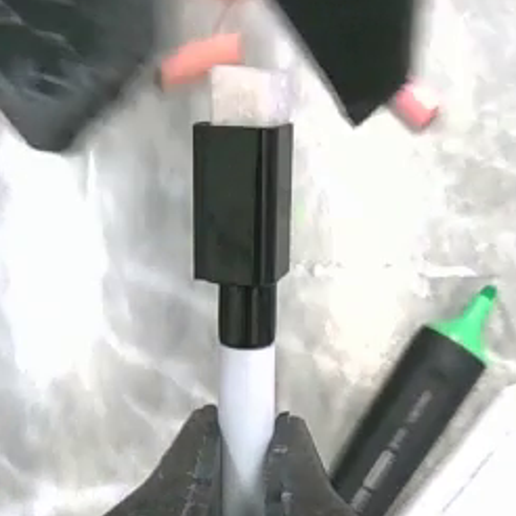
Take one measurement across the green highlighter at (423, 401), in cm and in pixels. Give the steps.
Actual size ≈ 2.5 cm
Opposite edges: (388, 377), (449, 418)
Size in the image = √((449 - 388)² + (418 - 377)²) = 73 px
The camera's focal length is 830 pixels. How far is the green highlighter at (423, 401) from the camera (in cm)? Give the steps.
Distance = focal length × actual size / size in the image = 830 × 2.5 / 73 = 28.4 cm
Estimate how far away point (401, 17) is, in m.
0.130
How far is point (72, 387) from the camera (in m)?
0.295
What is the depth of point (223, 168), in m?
0.114
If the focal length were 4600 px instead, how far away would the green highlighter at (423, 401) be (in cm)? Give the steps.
Distance = focal length × actual size / size in the image = 4600 × 2.5 / 73 = 157.5 cm
